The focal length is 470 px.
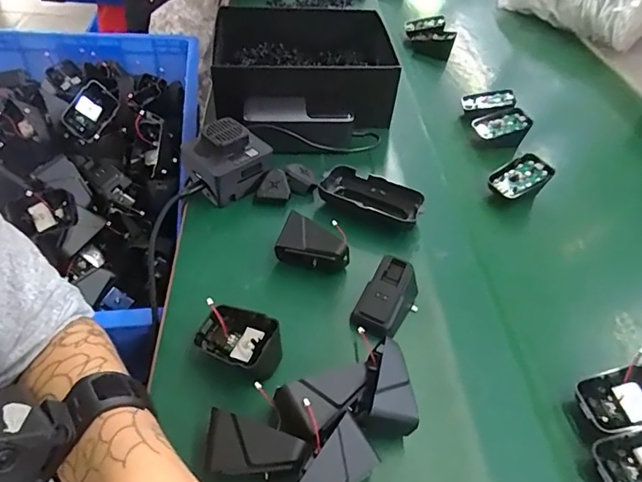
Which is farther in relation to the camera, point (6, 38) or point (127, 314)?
point (6, 38)

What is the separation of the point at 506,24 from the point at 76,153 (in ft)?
3.301

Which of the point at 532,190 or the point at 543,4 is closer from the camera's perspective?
the point at 532,190

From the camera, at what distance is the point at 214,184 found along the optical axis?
0.484 meters

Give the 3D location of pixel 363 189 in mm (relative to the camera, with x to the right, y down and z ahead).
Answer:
(47, -57, 525)

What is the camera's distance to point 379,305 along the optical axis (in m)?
0.402

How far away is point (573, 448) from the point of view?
36.2cm

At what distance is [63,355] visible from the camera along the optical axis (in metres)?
0.303

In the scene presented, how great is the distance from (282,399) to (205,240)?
0.212 m

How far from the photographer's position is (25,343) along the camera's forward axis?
0.296m

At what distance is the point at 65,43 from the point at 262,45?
15.54 inches

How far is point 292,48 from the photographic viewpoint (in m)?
0.707

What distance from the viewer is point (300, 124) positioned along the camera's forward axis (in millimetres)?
561

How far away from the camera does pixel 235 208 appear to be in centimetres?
50.6

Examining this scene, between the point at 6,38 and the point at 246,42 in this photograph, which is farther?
the point at 6,38

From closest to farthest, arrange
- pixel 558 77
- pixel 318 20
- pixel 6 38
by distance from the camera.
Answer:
pixel 318 20 → pixel 6 38 → pixel 558 77

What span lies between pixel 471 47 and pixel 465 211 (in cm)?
52.3

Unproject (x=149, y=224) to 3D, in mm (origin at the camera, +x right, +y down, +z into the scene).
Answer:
(-208, -19, 563)

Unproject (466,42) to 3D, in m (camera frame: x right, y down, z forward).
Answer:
(0.319, -0.437, 1.047)

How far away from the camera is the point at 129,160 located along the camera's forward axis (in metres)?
0.587

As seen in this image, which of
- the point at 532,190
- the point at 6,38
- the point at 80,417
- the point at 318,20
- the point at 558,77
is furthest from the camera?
the point at 558,77

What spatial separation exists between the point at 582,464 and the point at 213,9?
1011 mm

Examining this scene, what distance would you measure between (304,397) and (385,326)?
0.352ft
